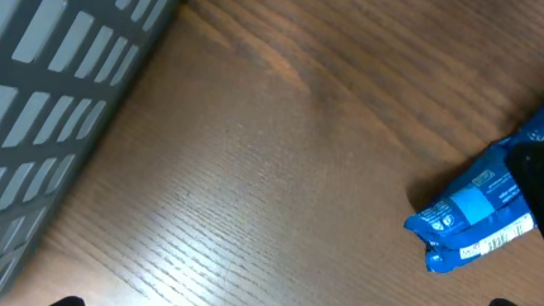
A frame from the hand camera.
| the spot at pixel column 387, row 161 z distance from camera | 11.0 in. |
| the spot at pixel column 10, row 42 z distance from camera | 5.3 in. |
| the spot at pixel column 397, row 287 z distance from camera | 11.0 in. |
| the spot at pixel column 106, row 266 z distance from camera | 11.4 in. |
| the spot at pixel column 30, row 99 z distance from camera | 6.4 in. |
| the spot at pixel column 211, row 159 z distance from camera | 11.3 in. |
